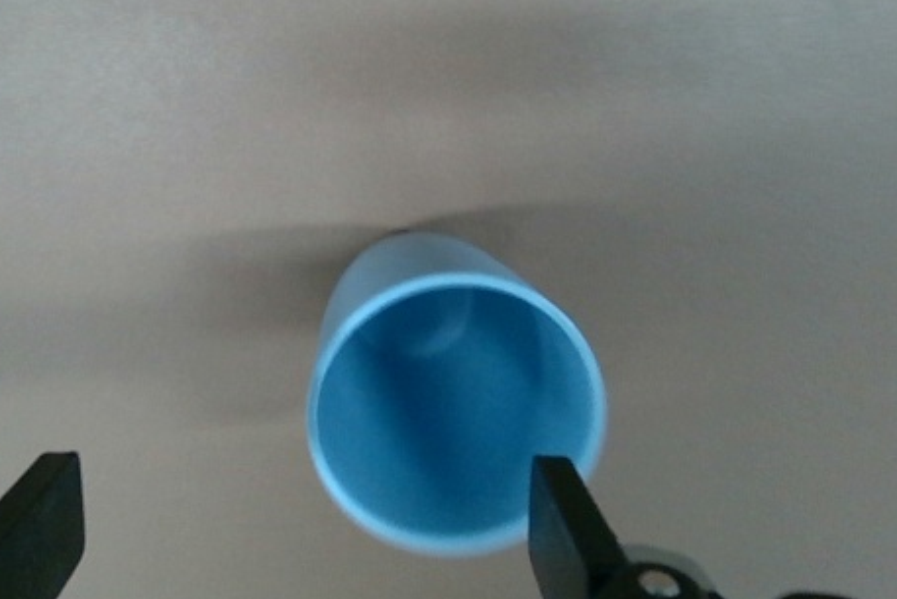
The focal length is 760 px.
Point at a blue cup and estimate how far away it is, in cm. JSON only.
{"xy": [454, 376], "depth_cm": 27.6}
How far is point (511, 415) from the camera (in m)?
0.240
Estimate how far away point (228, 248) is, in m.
0.285
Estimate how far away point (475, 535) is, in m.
0.198
